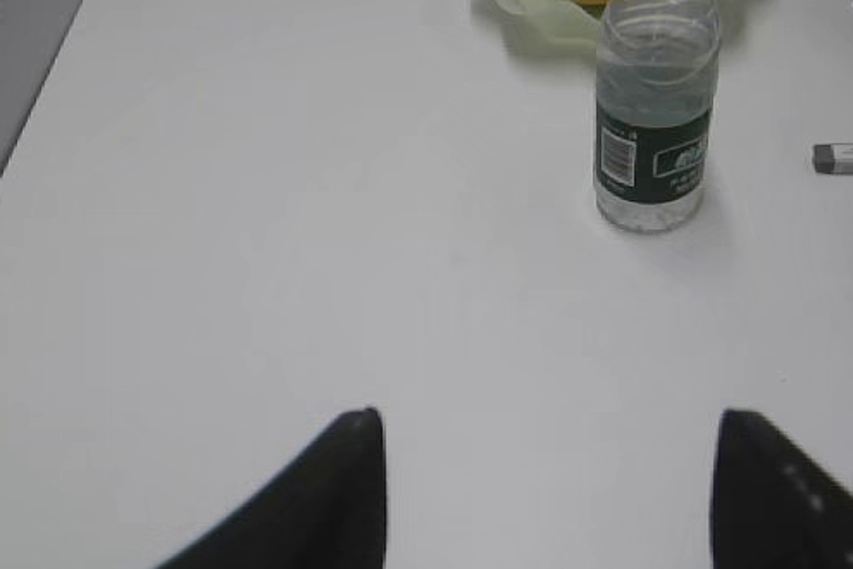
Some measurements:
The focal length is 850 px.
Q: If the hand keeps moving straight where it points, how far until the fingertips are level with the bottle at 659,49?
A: 27.6 centimeters
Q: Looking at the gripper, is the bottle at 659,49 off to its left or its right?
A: right
